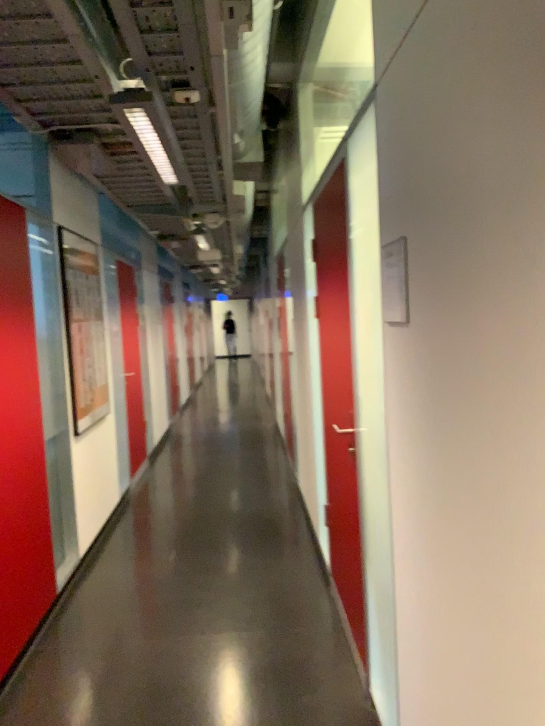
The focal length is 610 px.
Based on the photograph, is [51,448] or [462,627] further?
[51,448]

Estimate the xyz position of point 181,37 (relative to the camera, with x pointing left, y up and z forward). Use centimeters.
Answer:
(27, 97, 185)

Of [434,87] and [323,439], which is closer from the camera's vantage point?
[434,87]

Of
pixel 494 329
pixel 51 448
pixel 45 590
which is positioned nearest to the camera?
pixel 494 329

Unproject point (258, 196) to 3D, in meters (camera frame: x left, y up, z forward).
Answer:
(0.08, 1.04, 4.00)

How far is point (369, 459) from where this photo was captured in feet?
6.62

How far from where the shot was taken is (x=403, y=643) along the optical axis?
1.59 metres

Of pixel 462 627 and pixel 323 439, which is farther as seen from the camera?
pixel 323 439

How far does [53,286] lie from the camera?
11.3ft

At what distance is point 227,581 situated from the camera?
11.6 feet

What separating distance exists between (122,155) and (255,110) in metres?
0.65

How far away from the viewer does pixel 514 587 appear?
3.14ft

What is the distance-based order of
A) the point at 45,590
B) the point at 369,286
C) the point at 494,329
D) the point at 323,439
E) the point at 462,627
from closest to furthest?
the point at 494,329 → the point at 462,627 → the point at 369,286 → the point at 45,590 → the point at 323,439

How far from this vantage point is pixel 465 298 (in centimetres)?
111

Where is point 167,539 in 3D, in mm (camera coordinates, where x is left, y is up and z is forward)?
(724, -1283, 4262)

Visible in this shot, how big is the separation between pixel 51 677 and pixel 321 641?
121cm

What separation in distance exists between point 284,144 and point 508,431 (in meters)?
3.36

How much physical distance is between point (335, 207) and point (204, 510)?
297 centimetres

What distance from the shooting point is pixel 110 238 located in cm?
480

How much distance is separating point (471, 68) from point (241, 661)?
2.54 m

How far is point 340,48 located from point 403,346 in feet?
9.27

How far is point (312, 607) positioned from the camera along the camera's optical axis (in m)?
3.18

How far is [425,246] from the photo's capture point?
4.42ft
